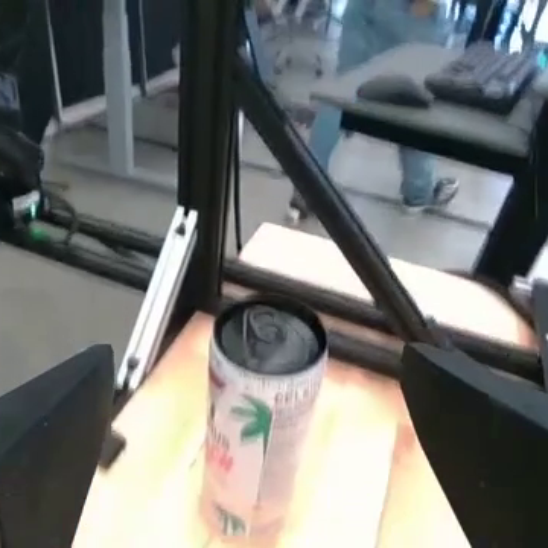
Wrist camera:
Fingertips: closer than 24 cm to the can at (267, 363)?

yes

